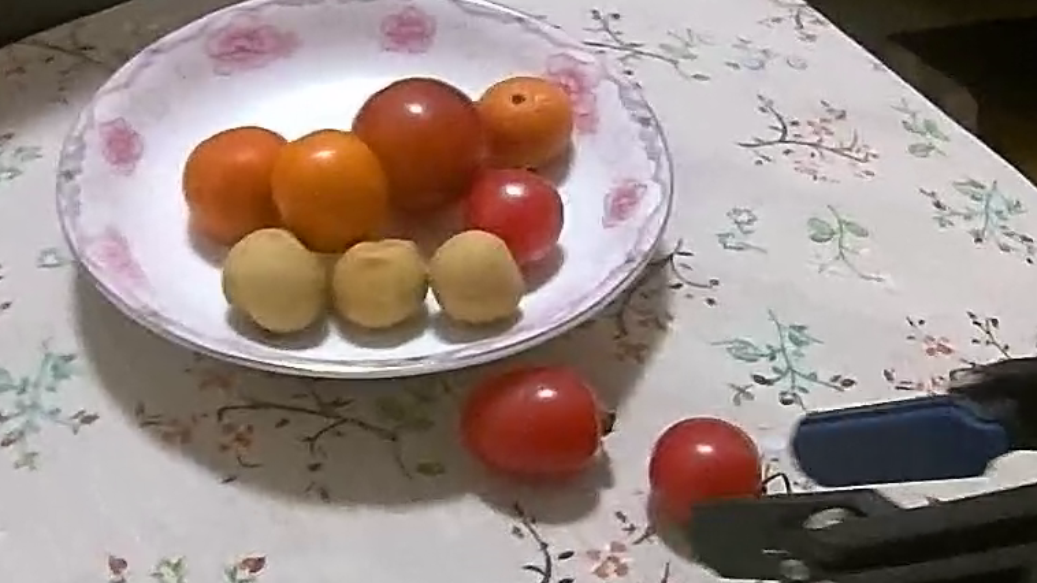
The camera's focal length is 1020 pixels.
<question>Looking at this photo, what's the depth of the orange @ column 329, row 182?</question>
<answer>~27.4cm</answer>
<question>From the camera's point of view, which is nearer: the white floral plate @ column 290, row 65 or the red tomato @ column 526, row 423?</question>
<answer>the red tomato</answer>
<question>How broad is the red tomato @ column 526, row 423?</question>
<answer>~3.7cm</answer>
<question>Jaw opening for the orange @ column 329, row 182?</question>
<answer>~3.2cm</answer>
